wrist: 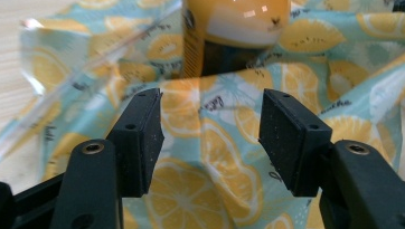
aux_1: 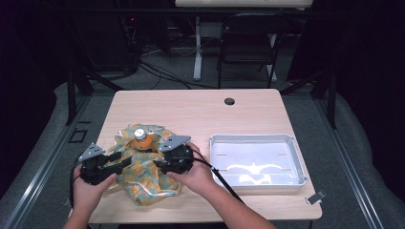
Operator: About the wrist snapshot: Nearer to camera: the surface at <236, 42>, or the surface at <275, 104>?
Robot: surface at <275, 104>
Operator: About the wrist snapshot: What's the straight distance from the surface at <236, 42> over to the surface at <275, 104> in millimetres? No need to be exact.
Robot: 45
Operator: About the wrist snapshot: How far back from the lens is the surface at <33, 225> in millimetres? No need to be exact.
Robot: 59
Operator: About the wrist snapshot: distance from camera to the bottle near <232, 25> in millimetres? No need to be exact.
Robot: 117
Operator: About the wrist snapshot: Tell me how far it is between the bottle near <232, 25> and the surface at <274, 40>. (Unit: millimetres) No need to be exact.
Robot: 27
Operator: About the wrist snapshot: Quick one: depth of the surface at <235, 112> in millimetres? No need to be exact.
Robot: 131
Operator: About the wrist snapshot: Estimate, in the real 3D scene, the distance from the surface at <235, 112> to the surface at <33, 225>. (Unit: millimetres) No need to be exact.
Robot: 97
